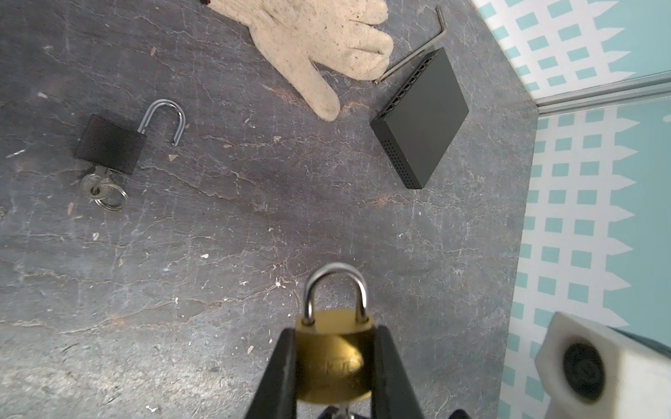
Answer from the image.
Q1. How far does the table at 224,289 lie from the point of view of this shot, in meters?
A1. 0.244m.

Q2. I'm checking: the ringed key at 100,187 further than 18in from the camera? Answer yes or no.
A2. No.

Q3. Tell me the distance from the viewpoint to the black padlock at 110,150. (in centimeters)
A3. 18.0cm.

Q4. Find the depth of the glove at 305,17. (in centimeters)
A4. 26.4cm.

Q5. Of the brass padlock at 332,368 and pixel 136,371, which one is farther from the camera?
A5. Pixel 136,371.

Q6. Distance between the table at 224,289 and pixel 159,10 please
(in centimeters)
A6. 20.8cm.

